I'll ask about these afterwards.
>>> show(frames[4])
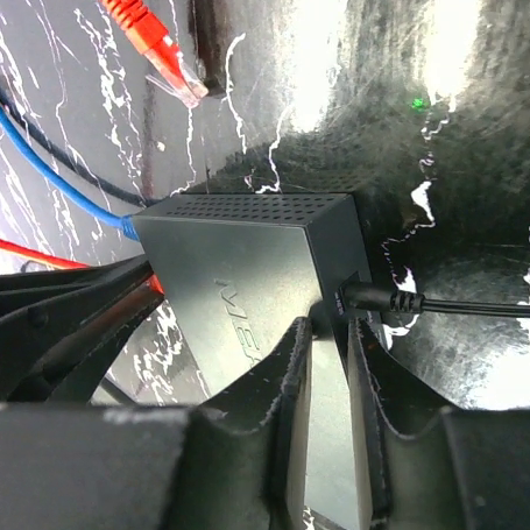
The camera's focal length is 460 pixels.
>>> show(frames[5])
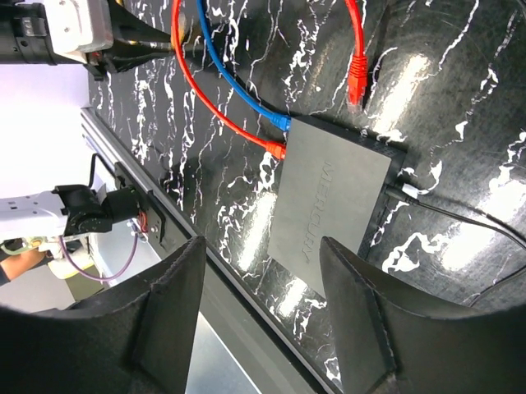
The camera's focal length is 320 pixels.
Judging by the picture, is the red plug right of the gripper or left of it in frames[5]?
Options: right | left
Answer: right
